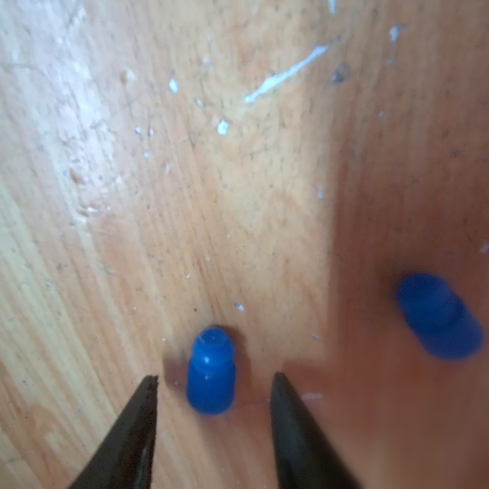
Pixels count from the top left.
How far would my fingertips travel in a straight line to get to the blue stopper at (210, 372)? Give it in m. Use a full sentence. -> The blue stopper at (210, 372) sits 0.012 m from the gripper's fingertips.
